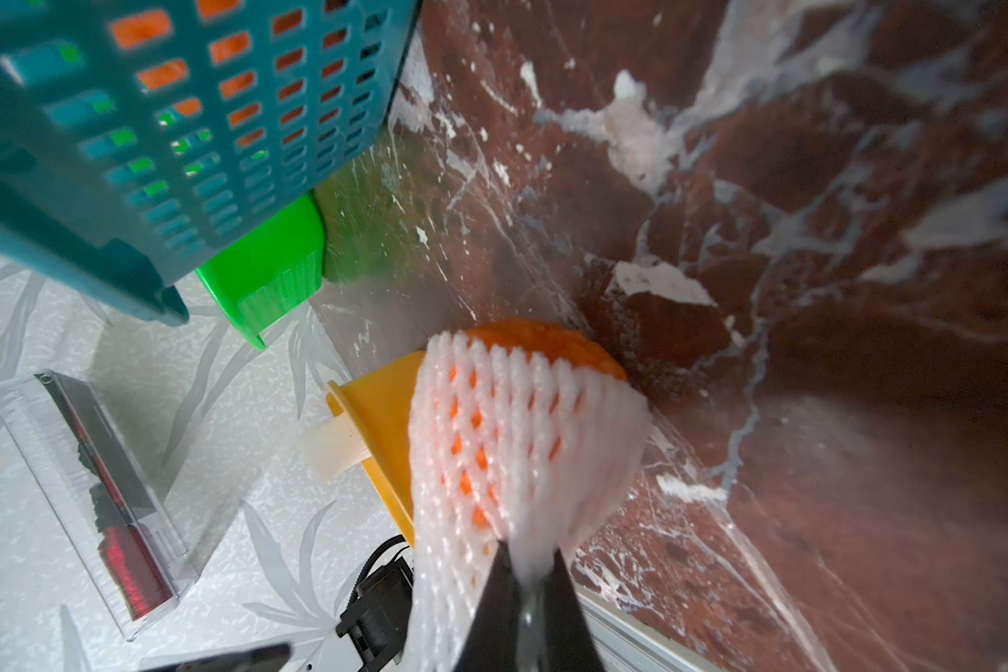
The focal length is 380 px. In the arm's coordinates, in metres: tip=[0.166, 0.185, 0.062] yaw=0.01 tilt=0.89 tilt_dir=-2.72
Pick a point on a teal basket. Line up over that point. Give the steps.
Teal basket: pixel (181, 113)
Going straight down, the gripper lands at: (655, 423)
Offset right in the picture ≈ -0.090 m
Offset up in the picture ≈ 0.079 m
Picture right, in the arm's axes = (cos(yaw), sin(yaw)) = (cos(0.01), sin(0.01)) = (1.000, 0.010)
Picture up, in the arm's axes = (-sin(yaw), cos(yaw)) = (-0.010, 1.000)
Move = offset right × picture right + offset up × picture up = -0.090 × (1.000, 0.010) + 0.079 × (-0.010, 1.000) = (-0.091, 0.078) m
New position = tip + move = (0.166, 0.185) + (-0.091, 0.078) = (0.075, 0.263) m
Distance to move = √((-0.091)² + 0.078²) = 0.120 m
Lined up already (within 0.02 m)? 0.120 ≥ 0.02, so no
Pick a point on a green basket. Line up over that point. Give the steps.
Green basket: pixel (263, 276)
Going straight down, the gripper lands at: (655, 423)
Offset right in the picture ≈ -0.300 m
Offset up in the picture ≈ -0.076 m (measured in the arm's xy plane; from this camera angle, the point appears above the landing spot)
Picture right, in the arm's axes = (cos(yaw), sin(yaw)) = (cos(0.01), sin(0.01)) = (1.000, 0.010)
Picture up, in the arm's axes = (-sin(yaw), cos(yaw)) = (-0.010, 1.000)
Move = offset right × picture right + offset up × picture up = -0.300 × (1.000, 0.010) + (-0.076) × (-0.010, 1.000) = (-0.299, -0.079) m
New position = tip + move = (0.166, 0.185) + (-0.299, -0.079) = (-0.133, 0.106) m
Distance to move = √((-0.299)² + (-0.079)²) = 0.309 m
Lined up already (within 0.02 m)? 0.309 ≥ 0.02, so no
